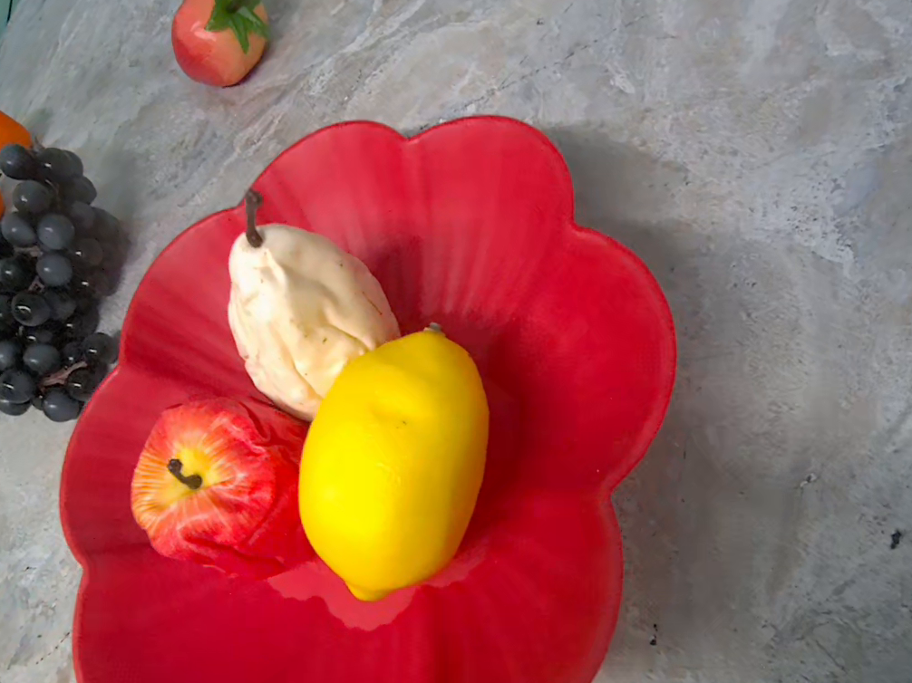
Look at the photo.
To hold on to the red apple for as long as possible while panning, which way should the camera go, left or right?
Left
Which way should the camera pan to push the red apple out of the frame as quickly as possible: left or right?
Right
